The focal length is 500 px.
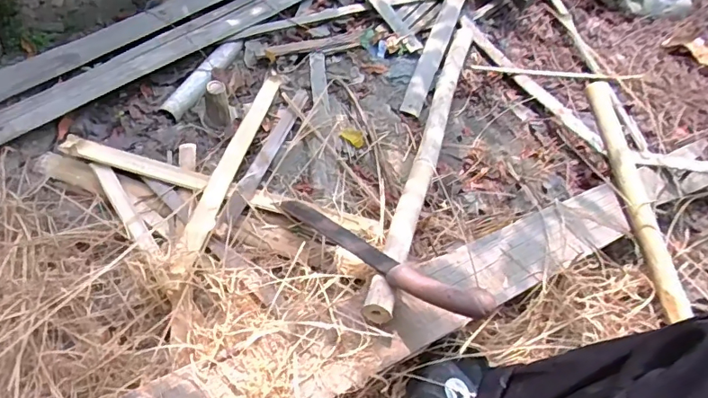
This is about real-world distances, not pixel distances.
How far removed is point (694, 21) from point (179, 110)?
1617 millimetres

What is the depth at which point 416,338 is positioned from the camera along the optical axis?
2.288 feet

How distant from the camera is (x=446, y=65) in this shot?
1180 mm

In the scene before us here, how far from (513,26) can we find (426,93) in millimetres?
492

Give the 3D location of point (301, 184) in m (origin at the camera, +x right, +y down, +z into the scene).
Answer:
(-0.098, -0.027, 0.932)

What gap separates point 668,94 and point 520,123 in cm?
46.8

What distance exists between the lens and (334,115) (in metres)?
1.035

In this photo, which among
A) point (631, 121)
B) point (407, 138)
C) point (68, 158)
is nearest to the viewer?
point (68, 158)

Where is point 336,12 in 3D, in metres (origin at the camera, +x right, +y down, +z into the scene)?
(-0.046, -0.467, 1.243)

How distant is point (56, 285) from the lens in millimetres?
692

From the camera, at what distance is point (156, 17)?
1080 mm

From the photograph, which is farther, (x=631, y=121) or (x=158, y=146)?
(x=631, y=121)

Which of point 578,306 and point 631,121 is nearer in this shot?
point 578,306

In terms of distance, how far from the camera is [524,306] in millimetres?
819

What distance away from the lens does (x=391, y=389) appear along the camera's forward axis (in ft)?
2.378

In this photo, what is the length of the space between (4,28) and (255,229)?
71.8cm

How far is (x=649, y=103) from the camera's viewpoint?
50.22 inches

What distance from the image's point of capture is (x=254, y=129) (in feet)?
3.274

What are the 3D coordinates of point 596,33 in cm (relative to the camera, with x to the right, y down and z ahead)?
(71.9, -49.4, 154.7)

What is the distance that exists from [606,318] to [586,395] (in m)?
0.440

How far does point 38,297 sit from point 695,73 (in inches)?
67.63

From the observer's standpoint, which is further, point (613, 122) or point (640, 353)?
point (613, 122)

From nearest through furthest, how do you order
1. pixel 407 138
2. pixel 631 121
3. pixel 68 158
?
pixel 68 158
pixel 407 138
pixel 631 121
